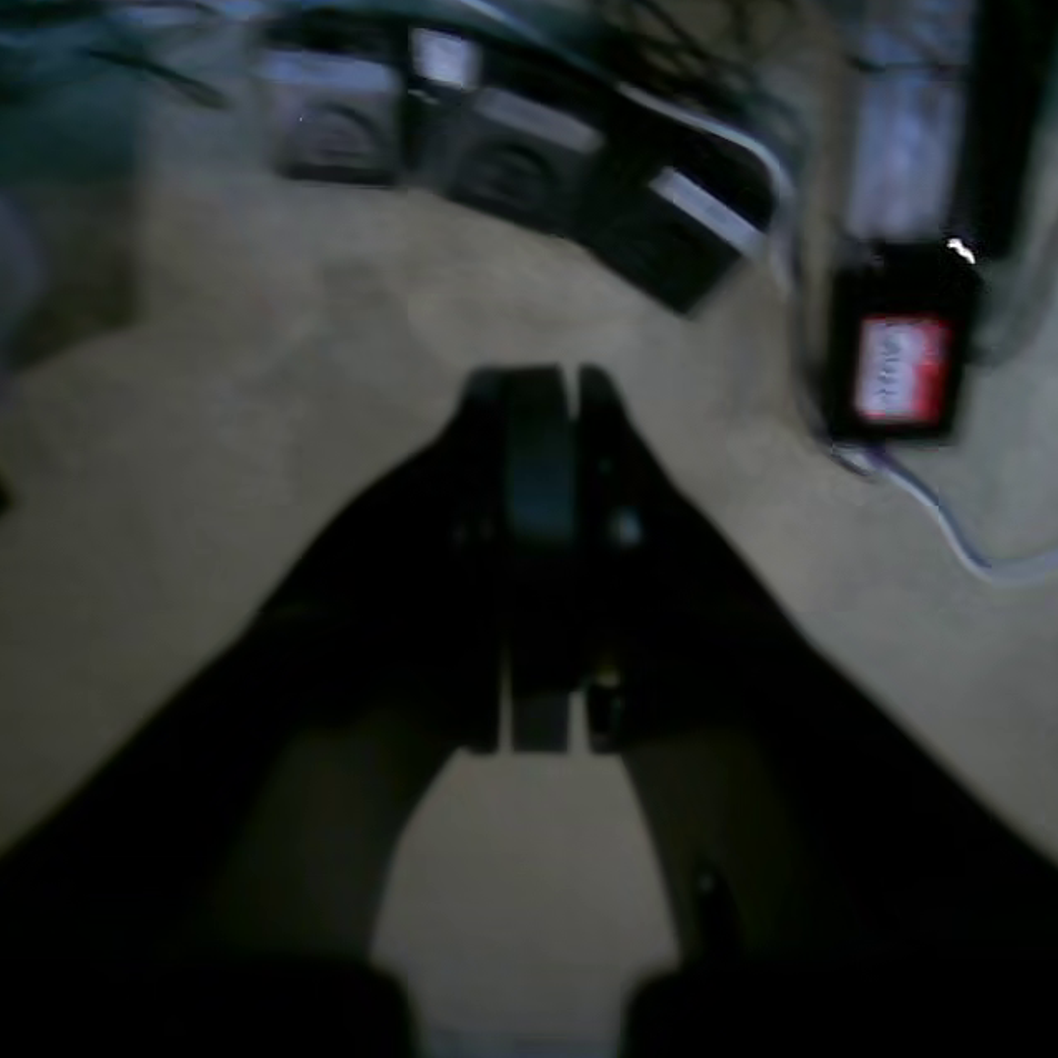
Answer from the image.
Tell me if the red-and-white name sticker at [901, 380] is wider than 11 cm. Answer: no
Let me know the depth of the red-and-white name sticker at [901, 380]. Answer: approximately 63.8 cm
